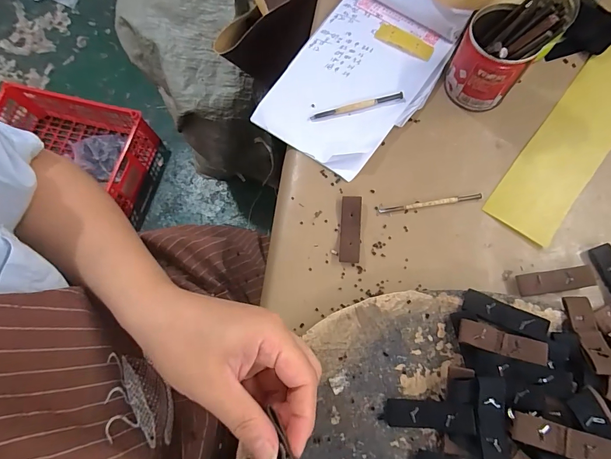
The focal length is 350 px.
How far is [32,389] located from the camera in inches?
7.55

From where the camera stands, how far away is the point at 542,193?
0.336m

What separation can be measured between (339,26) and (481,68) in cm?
16.4

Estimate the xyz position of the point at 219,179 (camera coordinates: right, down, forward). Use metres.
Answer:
(-0.276, -0.159, 1.138)

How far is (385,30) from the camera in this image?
1.268 ft

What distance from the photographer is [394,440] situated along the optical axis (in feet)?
0.892

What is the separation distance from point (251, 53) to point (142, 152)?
0.717 m

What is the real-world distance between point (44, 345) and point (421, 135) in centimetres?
35.3

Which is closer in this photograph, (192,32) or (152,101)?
(192,32)

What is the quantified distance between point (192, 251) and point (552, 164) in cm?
38.5

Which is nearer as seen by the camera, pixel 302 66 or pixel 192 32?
pixel 302 66

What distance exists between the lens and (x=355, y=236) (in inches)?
12.93

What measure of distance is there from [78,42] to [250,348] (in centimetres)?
166.4

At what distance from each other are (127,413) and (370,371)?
0.180 meters

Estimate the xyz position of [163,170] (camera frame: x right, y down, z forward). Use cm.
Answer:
(-46.8, -19.5, 117.8)

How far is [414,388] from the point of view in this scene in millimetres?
282

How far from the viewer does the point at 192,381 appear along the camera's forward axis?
196mm

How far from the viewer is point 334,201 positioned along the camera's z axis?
34.3 cm

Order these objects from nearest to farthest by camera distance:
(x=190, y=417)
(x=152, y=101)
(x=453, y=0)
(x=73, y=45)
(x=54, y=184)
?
(x=54, y=184) → (x=190, y=417) → (x=453, y=0) → (x=152, y=101) → (x=73, y=45)

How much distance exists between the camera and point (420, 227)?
0.334m

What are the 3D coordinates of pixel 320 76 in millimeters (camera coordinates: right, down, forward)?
(16, -164, 383)

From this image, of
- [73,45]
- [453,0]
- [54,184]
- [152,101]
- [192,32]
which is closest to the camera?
[54,184]

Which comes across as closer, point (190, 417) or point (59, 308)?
point (59, 308)
